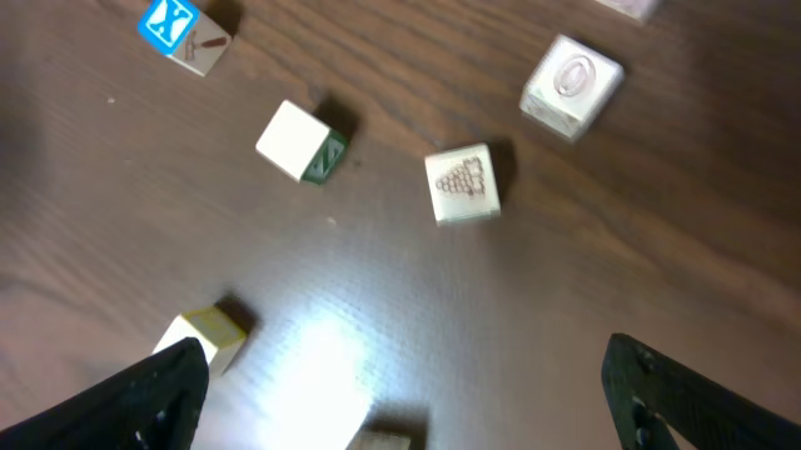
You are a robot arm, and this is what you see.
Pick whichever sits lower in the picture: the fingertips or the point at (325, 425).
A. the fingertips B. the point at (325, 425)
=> B
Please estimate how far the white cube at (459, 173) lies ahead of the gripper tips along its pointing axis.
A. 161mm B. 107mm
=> B
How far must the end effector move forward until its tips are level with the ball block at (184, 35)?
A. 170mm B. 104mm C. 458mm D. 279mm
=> A
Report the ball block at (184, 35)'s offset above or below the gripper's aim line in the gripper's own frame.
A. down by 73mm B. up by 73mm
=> B
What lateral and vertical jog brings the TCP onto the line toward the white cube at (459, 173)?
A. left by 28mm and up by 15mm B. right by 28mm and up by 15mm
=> B
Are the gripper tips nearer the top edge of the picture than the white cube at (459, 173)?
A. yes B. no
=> B
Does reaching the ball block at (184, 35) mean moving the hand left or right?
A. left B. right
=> A
